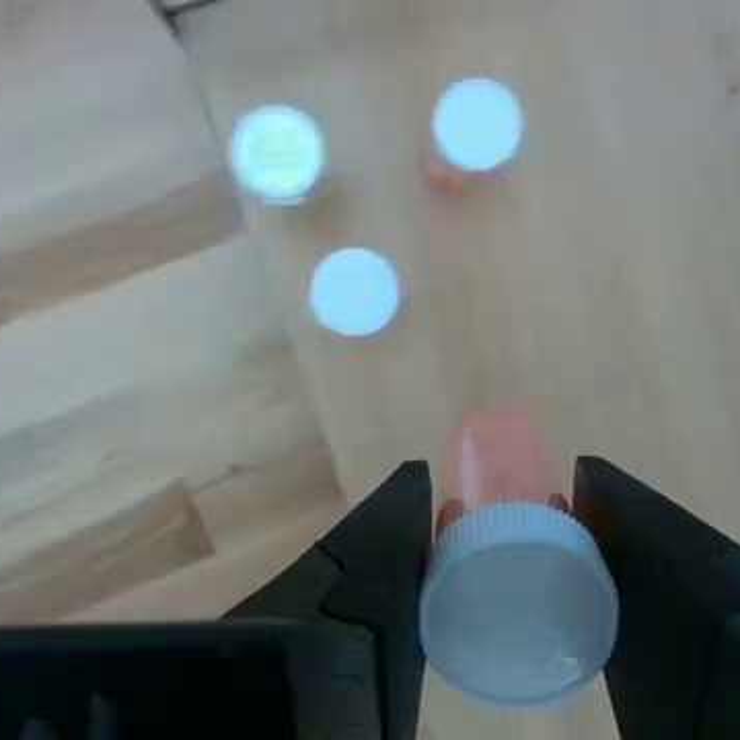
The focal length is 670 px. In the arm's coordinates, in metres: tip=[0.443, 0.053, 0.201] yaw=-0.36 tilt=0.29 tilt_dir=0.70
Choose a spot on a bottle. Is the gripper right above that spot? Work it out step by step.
Bottle: at (506, 556)
Spot straight below the gripper: (497, 492)
Offset right in the image ≈ -0.007 m
Offset up in the image ≈ 0.003 m
Image right, in the arm's axes = (cos(yaw), sin(yaw)) = (cos(-0.36), sin(-0.36)) = (0.936, -0.352)
Image up, in the arm's axes = (-sin(yaw), cos(yaw)) = (0.352, 0.936)
Move = offset right × image right + offset up × image up = -0.007 × (0.936, -0.352) + 0.003 × (0.352, 0.936) = (-0.005, 0.005) m
New position = tip + move = (0.443, 0.053) + (-0.005, 0.005) = (0.438, 0.058) m
Length of the move = √((-0.005)² + 0.005²) = 0.007 m
Lined up (within 0.02 m)? 0.007 < 0.02, so yes
